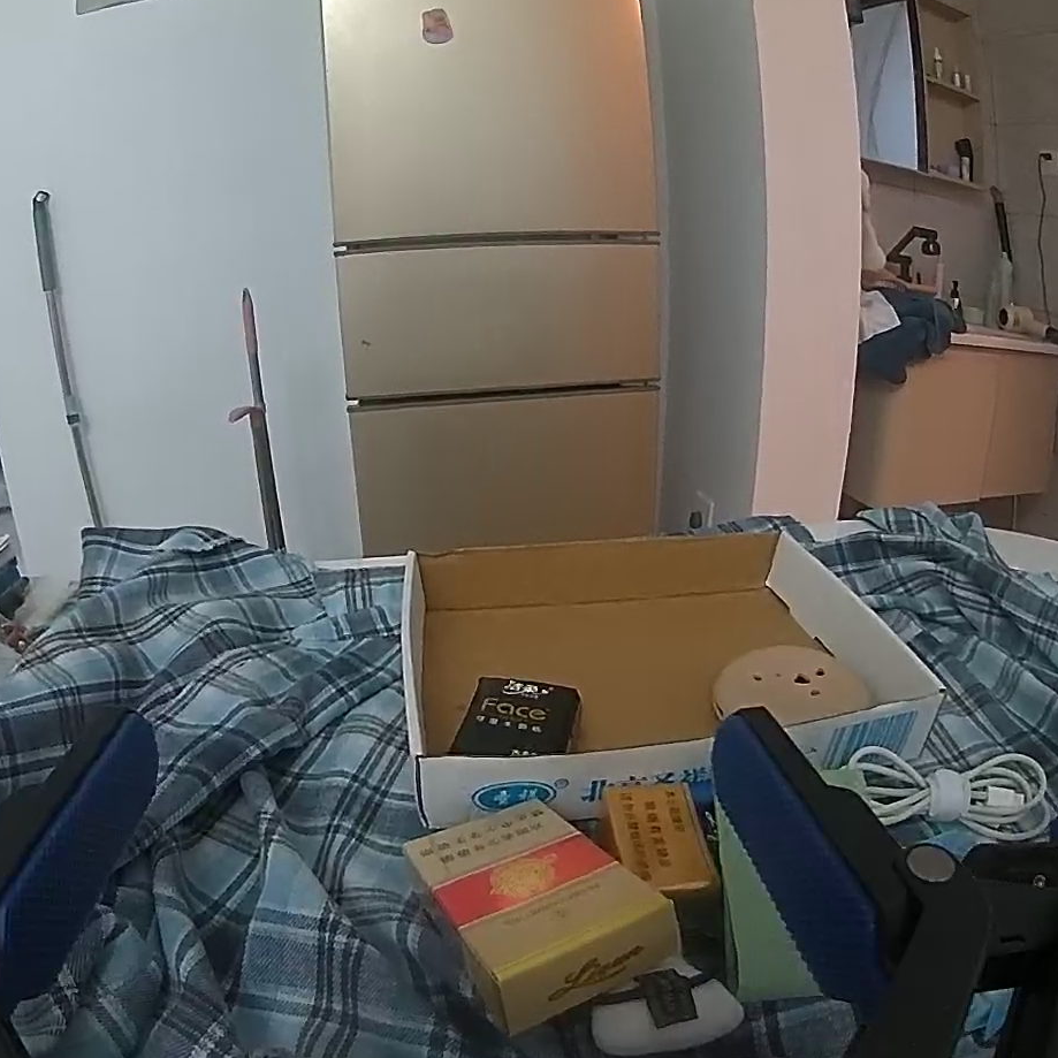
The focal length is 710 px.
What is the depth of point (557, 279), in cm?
106.5
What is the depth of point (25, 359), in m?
1.49
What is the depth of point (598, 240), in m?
1.05
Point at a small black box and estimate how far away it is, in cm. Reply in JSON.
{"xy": [516, 718], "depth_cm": 29.3}
